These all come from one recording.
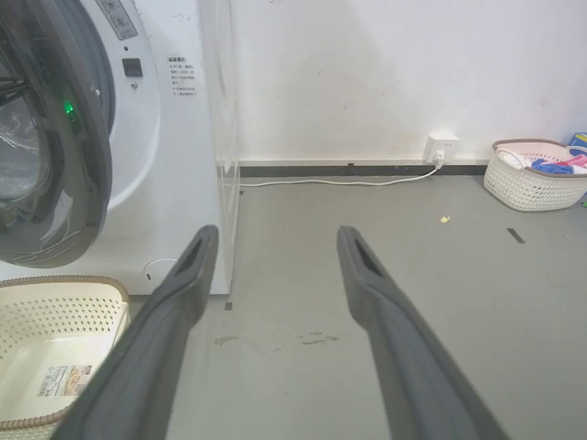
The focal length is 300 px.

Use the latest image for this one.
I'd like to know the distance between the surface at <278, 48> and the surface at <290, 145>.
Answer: 30.0 centimeters
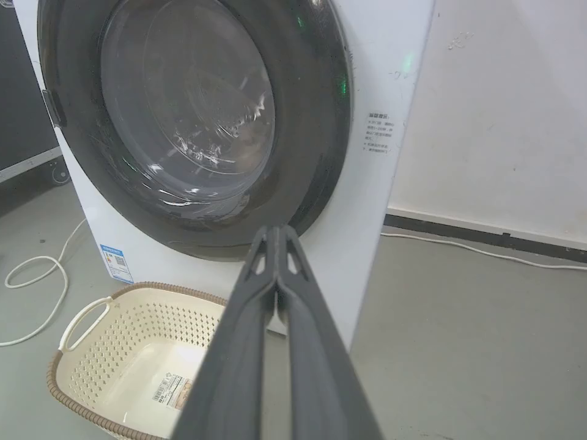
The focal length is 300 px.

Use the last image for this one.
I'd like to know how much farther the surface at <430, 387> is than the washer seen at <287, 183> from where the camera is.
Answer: 21.1 centimeters
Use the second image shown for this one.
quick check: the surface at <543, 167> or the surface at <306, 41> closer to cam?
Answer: the surface at <306, 41>
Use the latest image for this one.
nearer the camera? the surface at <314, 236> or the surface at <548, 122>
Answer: the surface at <314, 236>
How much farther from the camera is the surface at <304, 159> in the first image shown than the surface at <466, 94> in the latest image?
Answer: 28.1 centimeters
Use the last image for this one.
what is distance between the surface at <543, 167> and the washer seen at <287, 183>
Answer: 79.9 centimeters
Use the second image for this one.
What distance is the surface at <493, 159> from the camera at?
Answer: 84.3 centimeters
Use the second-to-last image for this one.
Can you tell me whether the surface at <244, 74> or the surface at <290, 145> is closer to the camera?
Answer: the surface at <244, 74>
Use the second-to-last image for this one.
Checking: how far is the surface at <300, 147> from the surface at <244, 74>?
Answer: 29.6 centimeters
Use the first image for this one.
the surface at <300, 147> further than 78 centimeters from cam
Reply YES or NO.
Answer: YES
